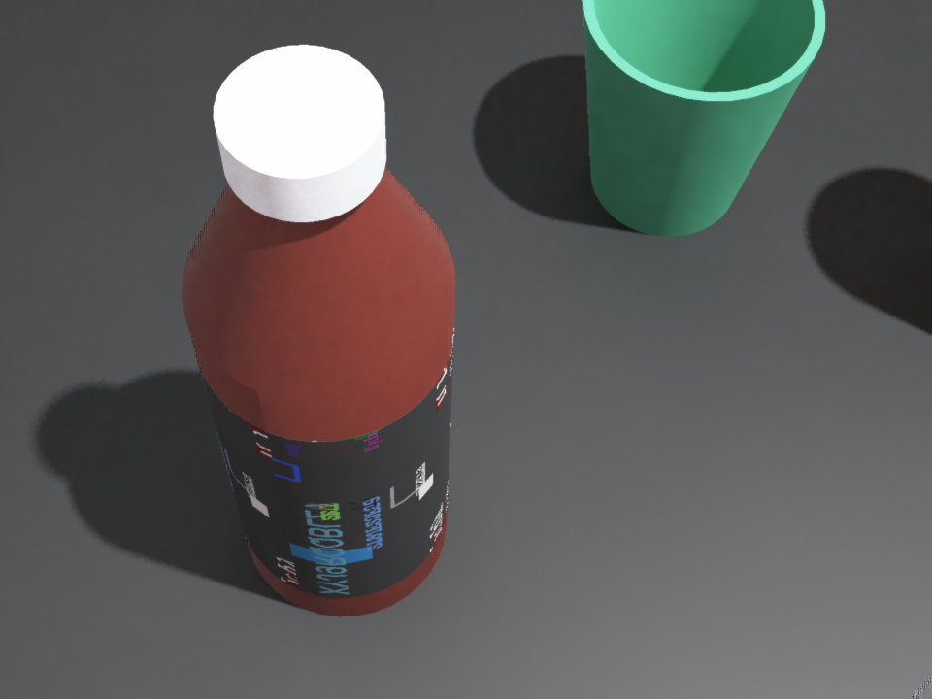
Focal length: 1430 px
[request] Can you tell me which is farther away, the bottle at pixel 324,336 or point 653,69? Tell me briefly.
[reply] It would be point 653,69.
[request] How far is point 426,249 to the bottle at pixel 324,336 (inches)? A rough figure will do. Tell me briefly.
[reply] They're about 1 inch apart.
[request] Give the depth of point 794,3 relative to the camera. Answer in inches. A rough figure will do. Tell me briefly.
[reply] Approximately 16 inches.
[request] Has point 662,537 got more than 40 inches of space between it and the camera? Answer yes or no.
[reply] no
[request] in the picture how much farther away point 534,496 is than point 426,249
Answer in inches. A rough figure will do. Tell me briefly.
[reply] 5 inches.
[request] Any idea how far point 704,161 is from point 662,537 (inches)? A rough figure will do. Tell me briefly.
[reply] Close to 4 inches.
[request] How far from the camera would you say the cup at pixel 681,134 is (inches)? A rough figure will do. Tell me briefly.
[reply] 16 inches, roughly.
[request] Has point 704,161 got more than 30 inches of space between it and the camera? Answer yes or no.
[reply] no
